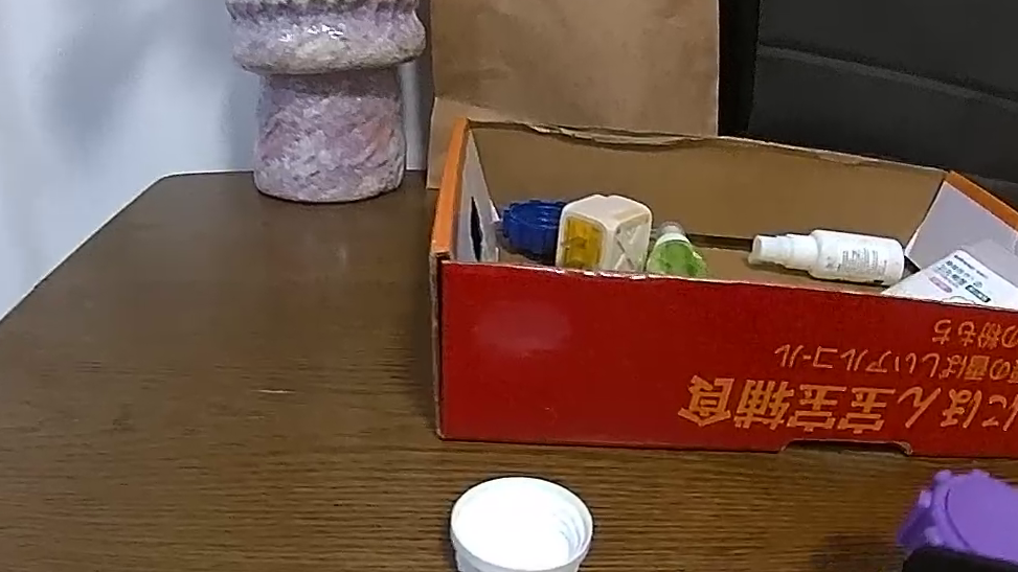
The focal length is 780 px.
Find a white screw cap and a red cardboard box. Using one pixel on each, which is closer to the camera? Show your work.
White screw cap: at (521, 540), depth ≈ 21.8 cm
Red cardboard box: at (722, 365), depth ≈ 25.3 cm
Compare the depths: 21.8 < 25.3
Closer: white screw cap
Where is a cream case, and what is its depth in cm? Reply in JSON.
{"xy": [601, 231], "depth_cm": 37.2}
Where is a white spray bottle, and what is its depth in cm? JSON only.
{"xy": [827, 256], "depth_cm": 39.9}
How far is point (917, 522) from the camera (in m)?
0.171
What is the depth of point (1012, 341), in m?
0.232
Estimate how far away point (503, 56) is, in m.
0.506
